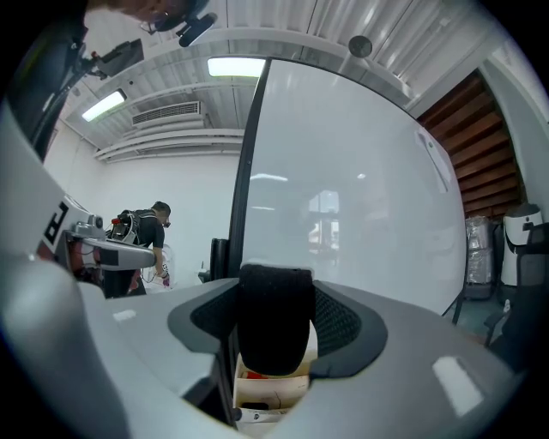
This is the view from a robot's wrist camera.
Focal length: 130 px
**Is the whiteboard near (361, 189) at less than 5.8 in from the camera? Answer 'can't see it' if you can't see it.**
no

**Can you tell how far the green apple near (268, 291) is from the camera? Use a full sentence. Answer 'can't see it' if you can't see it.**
can't see it

